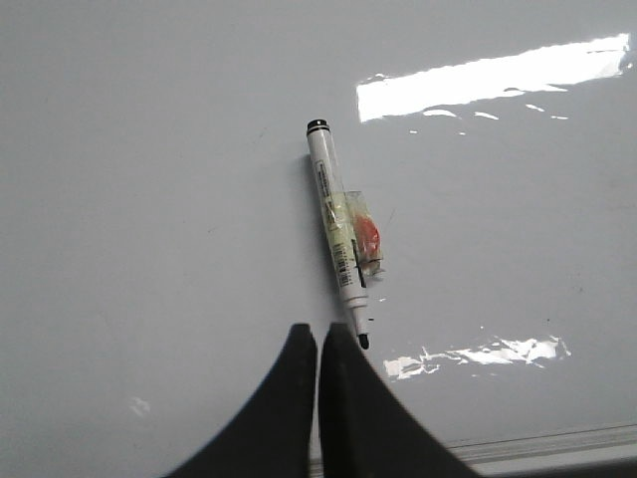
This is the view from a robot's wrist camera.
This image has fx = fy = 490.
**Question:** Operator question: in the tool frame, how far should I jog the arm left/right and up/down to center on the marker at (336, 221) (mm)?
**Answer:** right 12 mm / down 26 mm

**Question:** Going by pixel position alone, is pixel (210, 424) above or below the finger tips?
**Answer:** below

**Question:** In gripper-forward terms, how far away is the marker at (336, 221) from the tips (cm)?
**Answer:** approximately 15.9 cm

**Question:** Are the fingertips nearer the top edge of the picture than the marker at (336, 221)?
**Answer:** no

